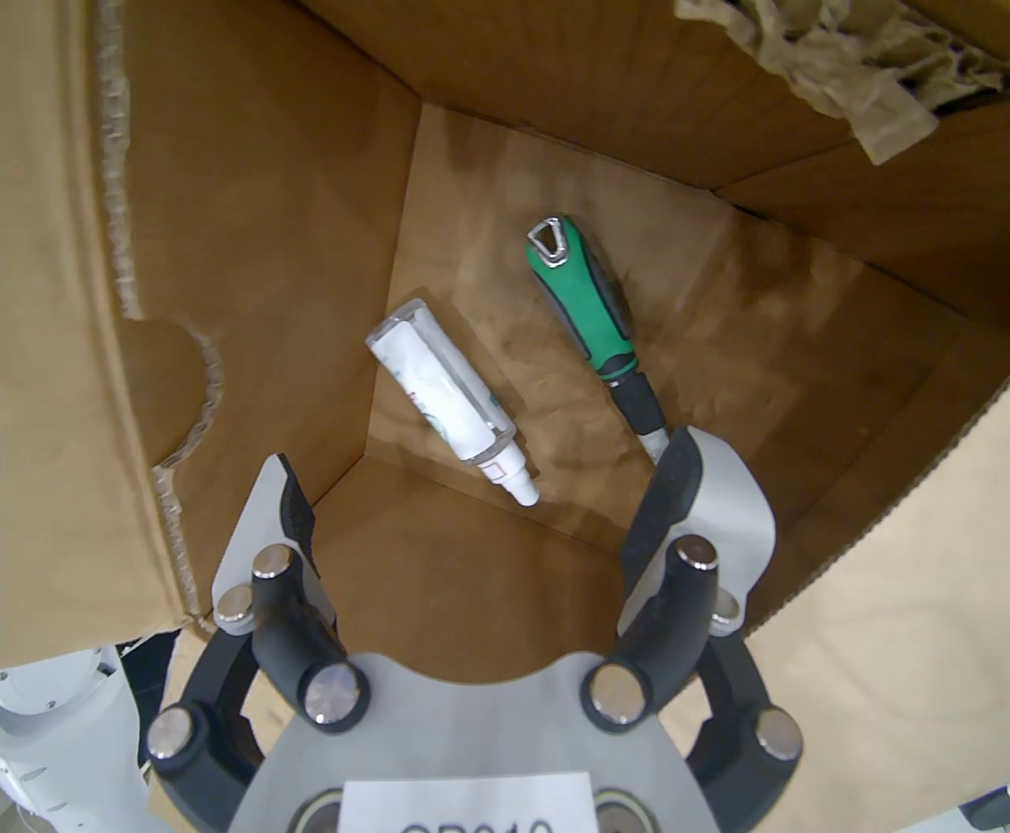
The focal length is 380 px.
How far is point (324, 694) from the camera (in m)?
0.061
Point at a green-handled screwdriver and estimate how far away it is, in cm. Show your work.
Position in the image: (566, 267)
Endpoints: (581, 351), (627, 325)
Apparent size = sqrt((627 - 581)^2 + (351 - 325)^2) = 53 px
Actual size: about 2.8 cm
Depth = focal length * actual size / apparent size = 380 * 2.8 / 53 = 20.1 cm
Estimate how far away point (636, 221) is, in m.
0.190
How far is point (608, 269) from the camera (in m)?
0.203
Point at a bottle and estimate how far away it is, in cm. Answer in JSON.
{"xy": [408, 342], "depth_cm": 21.4}
